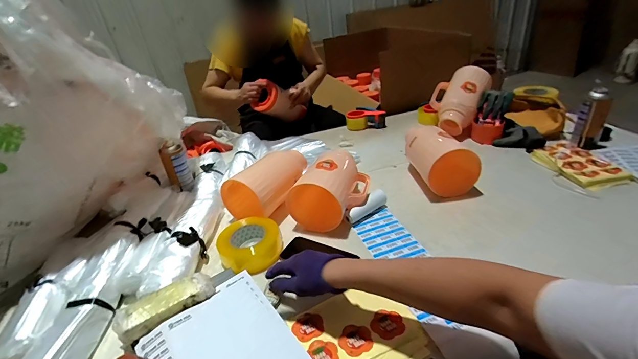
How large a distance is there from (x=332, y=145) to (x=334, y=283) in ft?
2.360

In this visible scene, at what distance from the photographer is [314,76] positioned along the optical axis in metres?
1.474

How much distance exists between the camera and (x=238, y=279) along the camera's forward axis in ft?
1.988

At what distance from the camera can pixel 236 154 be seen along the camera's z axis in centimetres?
106.1

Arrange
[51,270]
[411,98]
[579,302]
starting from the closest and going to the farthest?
1. [579,302]
2. [51,270]
3. [411,98]

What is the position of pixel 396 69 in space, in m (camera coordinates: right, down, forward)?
(0.382, -0.537, 1.548)

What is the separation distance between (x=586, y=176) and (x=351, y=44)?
4.463 feet

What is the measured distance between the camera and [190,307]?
556 mm

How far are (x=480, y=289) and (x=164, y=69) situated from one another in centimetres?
275.1

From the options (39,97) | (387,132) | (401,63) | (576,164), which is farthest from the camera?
(401,63)

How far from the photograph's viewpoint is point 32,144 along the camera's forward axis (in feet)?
2.002

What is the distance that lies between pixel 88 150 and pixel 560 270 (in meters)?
1.022

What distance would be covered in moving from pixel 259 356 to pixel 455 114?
93.0 centimetres

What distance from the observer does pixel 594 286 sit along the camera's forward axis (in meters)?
0.298

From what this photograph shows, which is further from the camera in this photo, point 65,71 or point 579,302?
point 65,71

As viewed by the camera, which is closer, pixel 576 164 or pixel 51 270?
pixel 51 270

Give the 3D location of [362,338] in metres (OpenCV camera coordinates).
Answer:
(0.069, 0.253, 0.503)

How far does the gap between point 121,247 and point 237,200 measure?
0.874 ft

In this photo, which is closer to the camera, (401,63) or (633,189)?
(633,189)

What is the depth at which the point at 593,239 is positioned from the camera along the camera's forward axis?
2.190 ft

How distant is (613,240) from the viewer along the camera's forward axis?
657mm

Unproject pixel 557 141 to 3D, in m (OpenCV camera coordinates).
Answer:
(0.726, -0.116, 0.961)

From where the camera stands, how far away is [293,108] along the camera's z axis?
1447 millimetres
